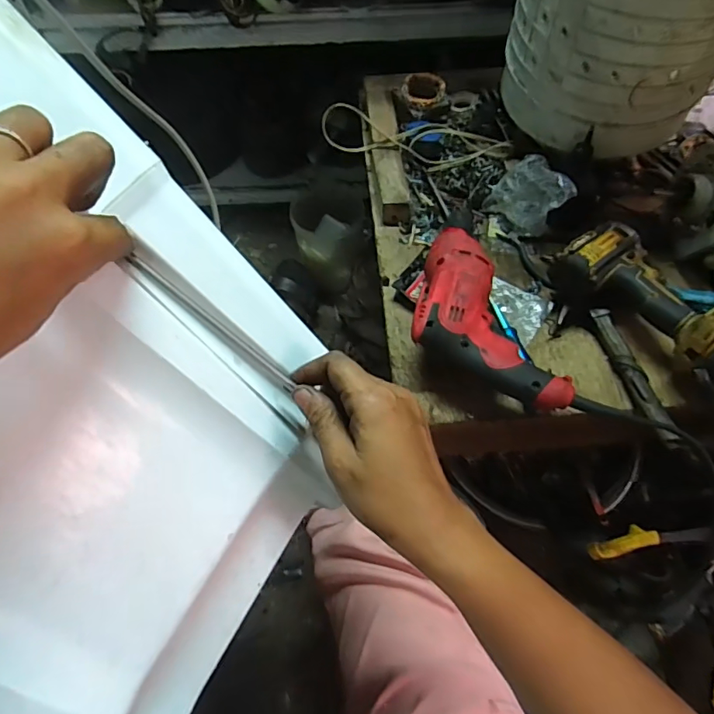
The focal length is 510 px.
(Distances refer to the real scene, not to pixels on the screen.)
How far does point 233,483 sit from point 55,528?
9.8cm

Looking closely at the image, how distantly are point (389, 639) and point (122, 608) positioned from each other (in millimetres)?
332

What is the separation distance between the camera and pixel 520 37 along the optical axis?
0.606m

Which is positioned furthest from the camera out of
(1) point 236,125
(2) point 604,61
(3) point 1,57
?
(1) point 236,125

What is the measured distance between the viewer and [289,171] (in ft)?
3.855

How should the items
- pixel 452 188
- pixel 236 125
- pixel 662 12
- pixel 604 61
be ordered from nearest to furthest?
pixel 662 12
pixel 604 61
pixel 452 188
pixel 236 125

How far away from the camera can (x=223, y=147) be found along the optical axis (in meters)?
1.132

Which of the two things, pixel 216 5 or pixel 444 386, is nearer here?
pixel 444 386

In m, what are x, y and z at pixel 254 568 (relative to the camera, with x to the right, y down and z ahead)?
(-0.070, 0.146, 0.350)

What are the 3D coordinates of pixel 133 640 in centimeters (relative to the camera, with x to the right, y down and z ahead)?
(-12.2, 15.5, 27.6)

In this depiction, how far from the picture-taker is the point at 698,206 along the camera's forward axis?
0.602 meters

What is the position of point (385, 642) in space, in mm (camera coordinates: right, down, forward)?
(29, 294, 522)

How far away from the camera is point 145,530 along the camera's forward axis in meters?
0.287

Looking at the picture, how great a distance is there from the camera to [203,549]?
1.007 feet

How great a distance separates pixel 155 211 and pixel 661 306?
1.683 feet

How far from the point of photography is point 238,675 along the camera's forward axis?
776 millimetres

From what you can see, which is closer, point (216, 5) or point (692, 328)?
point (692, 328)

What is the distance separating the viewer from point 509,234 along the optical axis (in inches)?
26.86

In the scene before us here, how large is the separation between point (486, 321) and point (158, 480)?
14.53 inches

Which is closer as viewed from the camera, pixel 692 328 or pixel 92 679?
pixel 92 679

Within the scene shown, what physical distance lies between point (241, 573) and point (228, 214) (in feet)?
3.436

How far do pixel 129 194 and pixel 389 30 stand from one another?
0.706 metres

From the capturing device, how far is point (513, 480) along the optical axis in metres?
0.770
